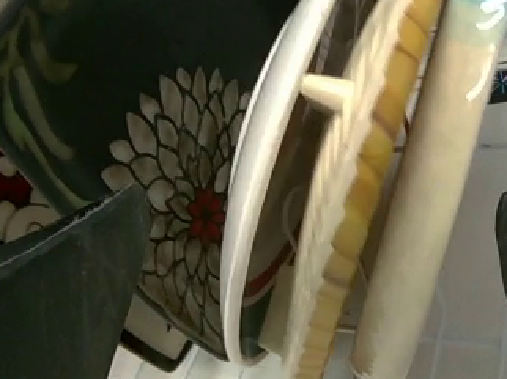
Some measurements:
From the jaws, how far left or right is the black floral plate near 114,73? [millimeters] From here, 81 millimeters left.
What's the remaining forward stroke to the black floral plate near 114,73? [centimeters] 8.1 centimeters ahead.
